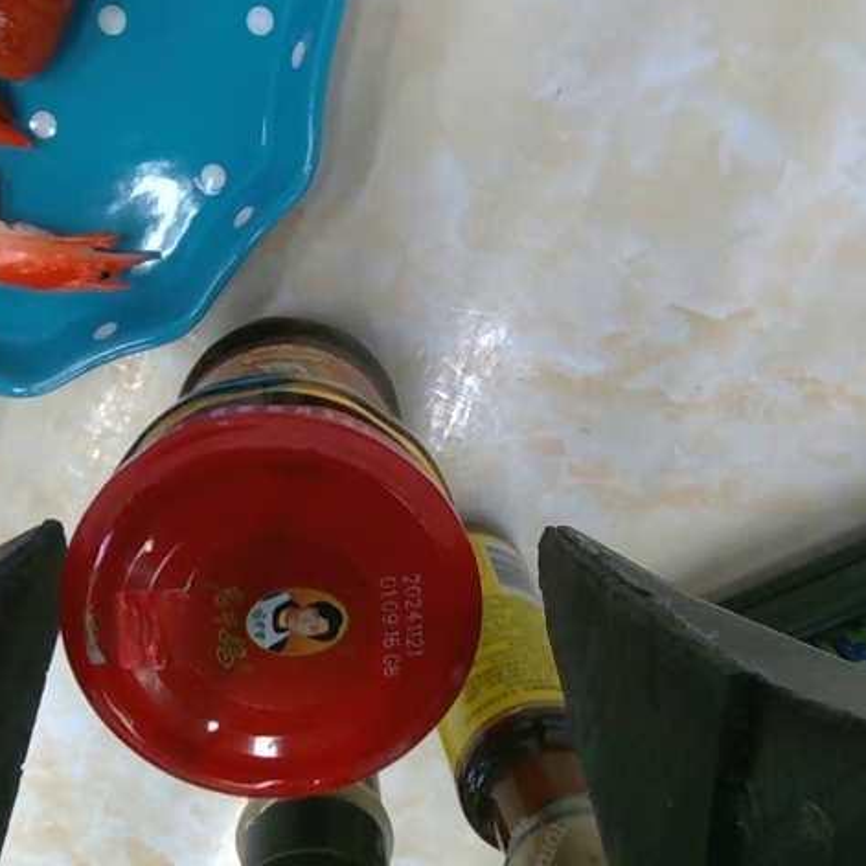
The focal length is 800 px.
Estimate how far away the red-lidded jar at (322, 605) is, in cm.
12.5
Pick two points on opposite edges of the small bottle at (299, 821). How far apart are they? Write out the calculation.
Actual size ≈ 3.8 cm
Edge pixels: (238, 821), (388, 821)
Size in pixels = 388 − 238 = 150 px
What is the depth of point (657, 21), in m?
0.225
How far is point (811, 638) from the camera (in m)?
0.240
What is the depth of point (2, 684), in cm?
11.5
